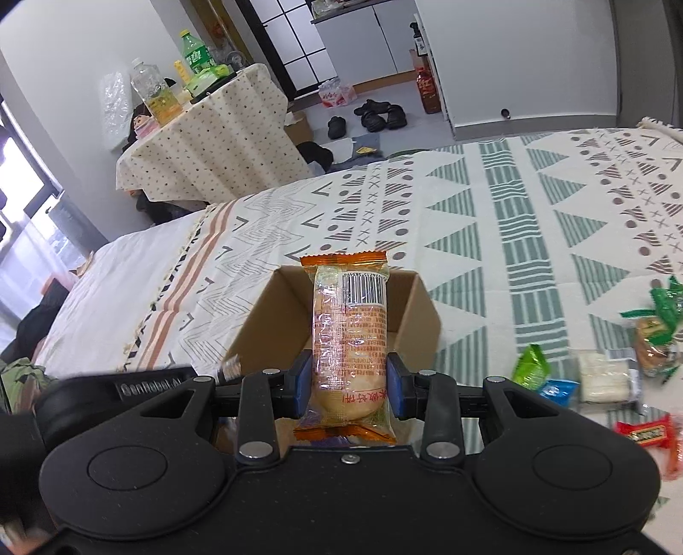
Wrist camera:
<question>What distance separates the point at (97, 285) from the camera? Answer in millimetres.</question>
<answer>I'd say 790 mm.</answer>
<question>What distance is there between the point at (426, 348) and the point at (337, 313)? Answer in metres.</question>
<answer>It's about 0.140 m.</answer>
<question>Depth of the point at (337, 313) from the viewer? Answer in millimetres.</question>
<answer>It's 135 mm away.</answer>
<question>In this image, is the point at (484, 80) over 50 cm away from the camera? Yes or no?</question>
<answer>Yes</answer>
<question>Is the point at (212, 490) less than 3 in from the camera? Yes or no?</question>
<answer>Yes</answer>
